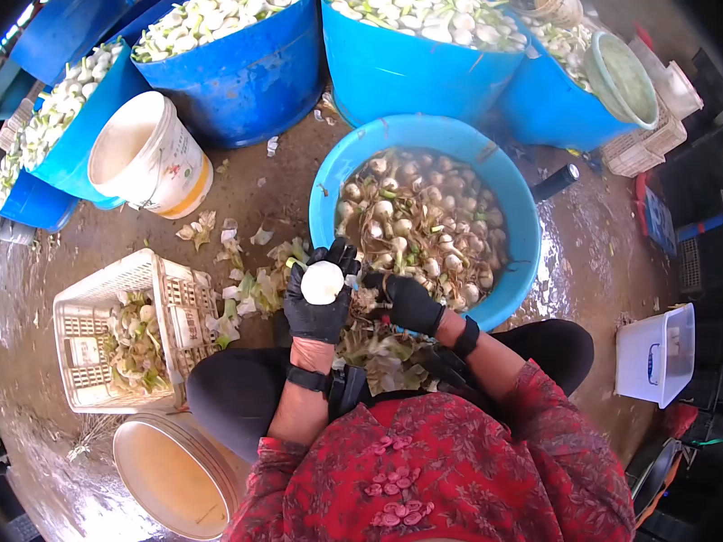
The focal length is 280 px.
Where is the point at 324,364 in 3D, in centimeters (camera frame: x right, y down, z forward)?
(-4.9, 12.2, 34.9)

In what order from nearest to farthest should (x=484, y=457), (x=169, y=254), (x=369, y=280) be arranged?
1. (x=484, y=457)
2. (x=369, y=280)
3. (x=169, y=254)

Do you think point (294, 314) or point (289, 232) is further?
point (289, 232)

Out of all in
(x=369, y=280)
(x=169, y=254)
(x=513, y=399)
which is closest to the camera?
(x=513, y=399)

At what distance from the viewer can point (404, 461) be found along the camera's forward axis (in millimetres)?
210

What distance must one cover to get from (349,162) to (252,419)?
0.590 m

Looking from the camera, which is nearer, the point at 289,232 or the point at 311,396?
the point at 311,396

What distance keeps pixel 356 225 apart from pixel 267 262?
10.65 inches

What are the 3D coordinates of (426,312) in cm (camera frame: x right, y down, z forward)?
(9.1, 5.7, 38.0)

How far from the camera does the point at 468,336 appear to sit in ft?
1.142

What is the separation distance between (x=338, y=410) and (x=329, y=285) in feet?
0.535

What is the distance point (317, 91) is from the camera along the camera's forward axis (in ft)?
2.700

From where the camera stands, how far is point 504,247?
663mm

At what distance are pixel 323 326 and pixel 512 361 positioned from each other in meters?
0.264

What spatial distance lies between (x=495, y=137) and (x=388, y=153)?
45.4 centimetres

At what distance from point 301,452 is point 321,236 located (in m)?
0.416

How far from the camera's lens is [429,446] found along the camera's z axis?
218 millimetres

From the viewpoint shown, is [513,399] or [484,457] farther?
[513,399]

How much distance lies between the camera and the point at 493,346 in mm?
341

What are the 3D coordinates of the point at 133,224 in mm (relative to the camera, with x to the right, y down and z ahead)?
(-844, -184, 766)

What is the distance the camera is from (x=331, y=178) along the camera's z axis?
619 millimetres

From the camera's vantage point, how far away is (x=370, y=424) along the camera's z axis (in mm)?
281

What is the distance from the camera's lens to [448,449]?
20.7 cm
